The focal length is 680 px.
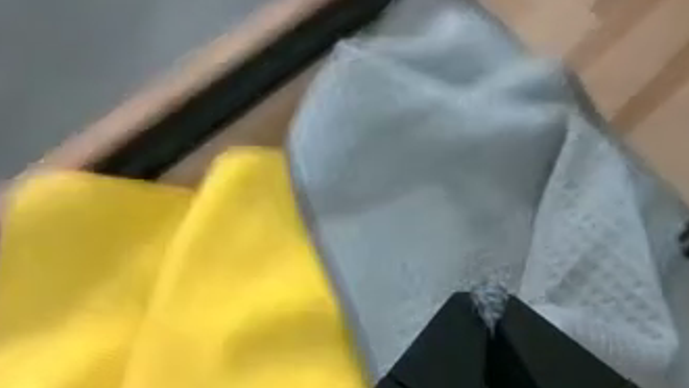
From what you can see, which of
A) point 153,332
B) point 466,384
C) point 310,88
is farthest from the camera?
point 310,88

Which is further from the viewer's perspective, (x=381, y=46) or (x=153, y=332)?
(x=381, y=46)

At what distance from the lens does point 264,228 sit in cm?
32.3

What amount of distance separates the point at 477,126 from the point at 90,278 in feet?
0.67

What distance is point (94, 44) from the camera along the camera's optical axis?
1.33 m

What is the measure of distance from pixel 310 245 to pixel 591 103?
0.17m

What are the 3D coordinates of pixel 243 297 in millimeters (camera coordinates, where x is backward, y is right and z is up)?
(-310, -44, -46)

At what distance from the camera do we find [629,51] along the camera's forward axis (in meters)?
0.37

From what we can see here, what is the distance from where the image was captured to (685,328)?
0.32m

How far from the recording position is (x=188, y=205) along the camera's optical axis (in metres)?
0.34

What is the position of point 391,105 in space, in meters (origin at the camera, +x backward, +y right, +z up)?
(-0.349, 0.025, 0.045)

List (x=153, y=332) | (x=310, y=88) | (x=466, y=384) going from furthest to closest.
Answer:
(x=310, y=88)
(x=153, y=332)
(x=466, y=384)

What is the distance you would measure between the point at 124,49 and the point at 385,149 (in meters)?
1.10

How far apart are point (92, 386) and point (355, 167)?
0.15 metres

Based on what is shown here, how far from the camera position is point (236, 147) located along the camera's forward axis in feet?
1.16

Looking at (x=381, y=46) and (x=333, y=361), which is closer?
(x=333, y=361)

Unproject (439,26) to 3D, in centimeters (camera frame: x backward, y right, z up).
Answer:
(-37.5, 5.4, 9.3)

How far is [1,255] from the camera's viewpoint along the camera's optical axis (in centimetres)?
32.0

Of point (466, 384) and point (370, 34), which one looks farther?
point (370, 34)

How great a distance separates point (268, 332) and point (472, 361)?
23.7 cm

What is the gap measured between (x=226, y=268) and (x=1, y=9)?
4.118 ft

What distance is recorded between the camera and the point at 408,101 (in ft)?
1.16

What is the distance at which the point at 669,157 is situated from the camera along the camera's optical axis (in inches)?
13.69
